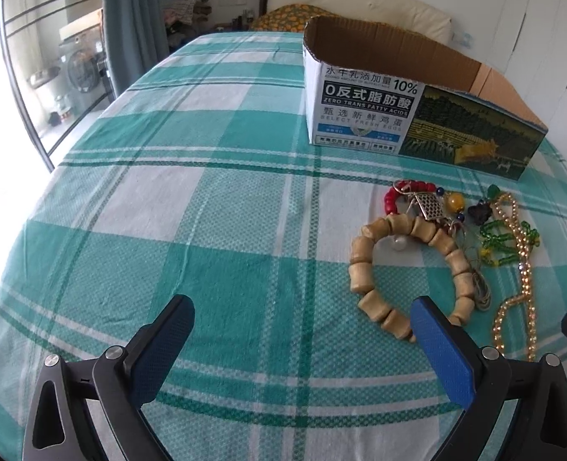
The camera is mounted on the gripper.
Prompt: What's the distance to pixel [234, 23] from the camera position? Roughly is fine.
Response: Approx. 179 centimeters

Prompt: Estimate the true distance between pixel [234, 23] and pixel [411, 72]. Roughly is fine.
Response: Approx. 232 centimeters

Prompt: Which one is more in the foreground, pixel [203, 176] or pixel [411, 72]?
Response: Pixel [203, 176]

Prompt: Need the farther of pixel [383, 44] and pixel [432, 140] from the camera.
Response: Pixel [383, 44]

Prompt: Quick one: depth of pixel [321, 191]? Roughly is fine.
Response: Approx. 19 centimeters

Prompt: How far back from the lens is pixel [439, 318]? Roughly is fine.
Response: Approx. 8 centimeters

